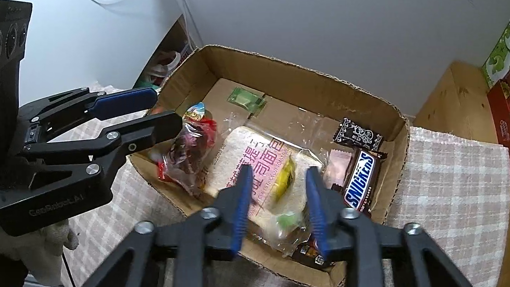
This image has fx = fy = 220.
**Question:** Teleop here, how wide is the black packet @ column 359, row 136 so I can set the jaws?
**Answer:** Just about 1.0 inches.

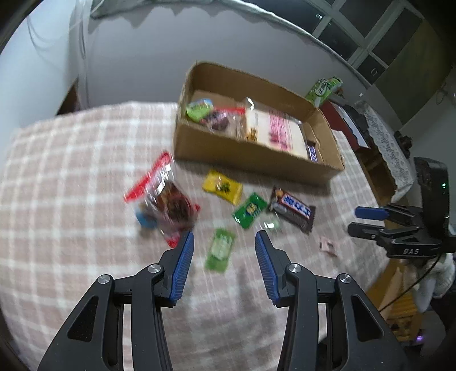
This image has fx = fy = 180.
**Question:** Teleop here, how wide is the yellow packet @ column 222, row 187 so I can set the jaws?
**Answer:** Just about 1.0 inches.

